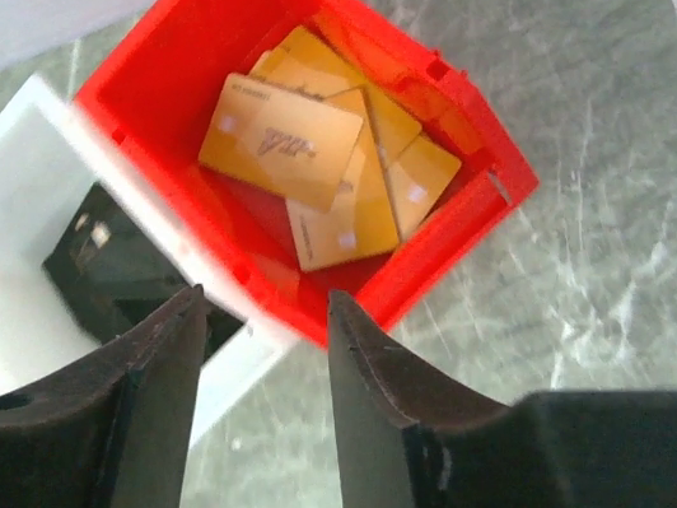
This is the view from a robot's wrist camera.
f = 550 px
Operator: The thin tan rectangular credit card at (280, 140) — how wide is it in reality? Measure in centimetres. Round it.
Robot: 5 cm
